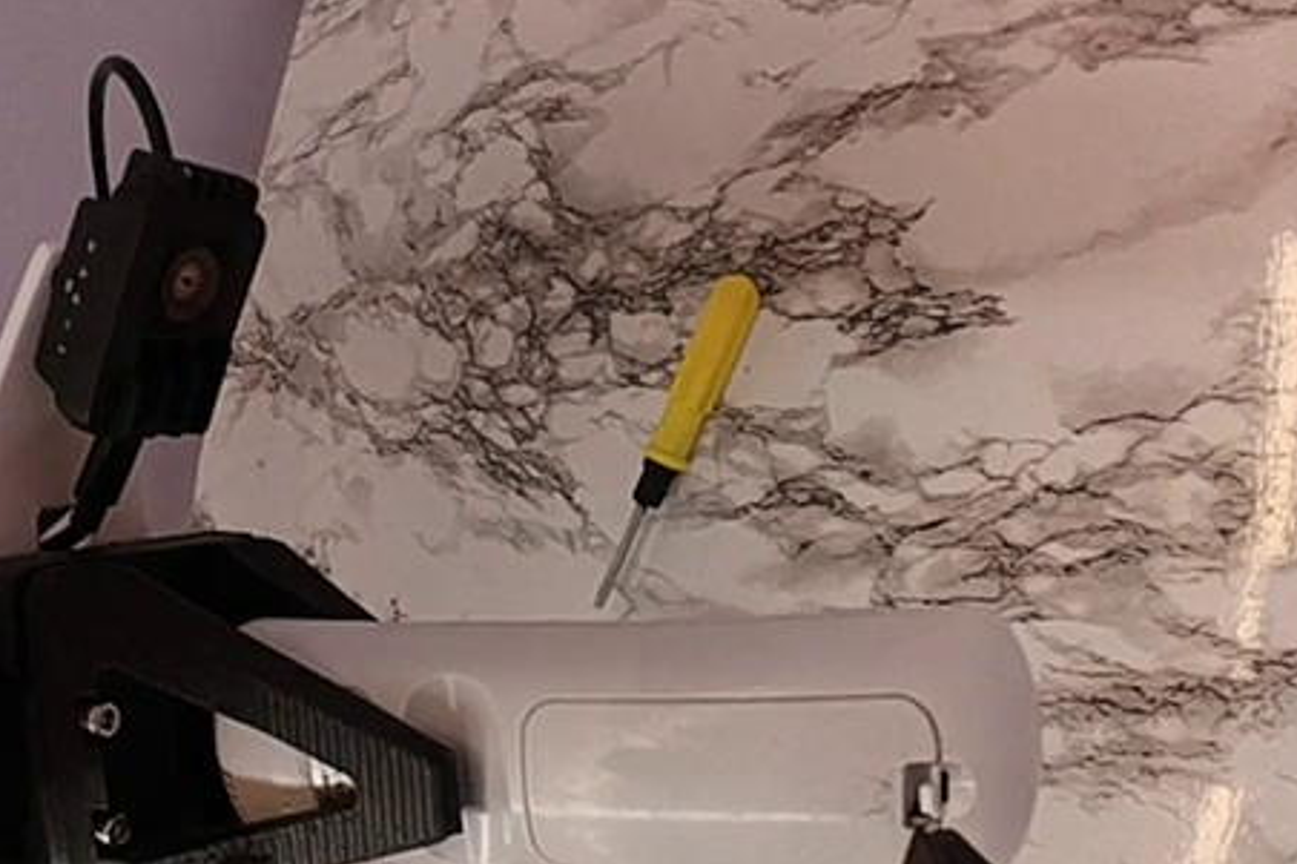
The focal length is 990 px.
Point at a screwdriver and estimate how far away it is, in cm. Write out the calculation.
Pixel: (713, 357)
Edge pixels: (609, 596), (745, 279)
Apparent size = sqrt((745 - 609)**2 + (596 - 279)**2) = 345 px
True size ~ 14.6 cm
Depth = focal length * true size / apparent size = 990 * 14.6 / 345 = 41.9 cm
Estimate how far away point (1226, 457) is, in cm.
26.7
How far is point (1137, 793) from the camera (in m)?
0.265
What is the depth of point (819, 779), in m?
0.128
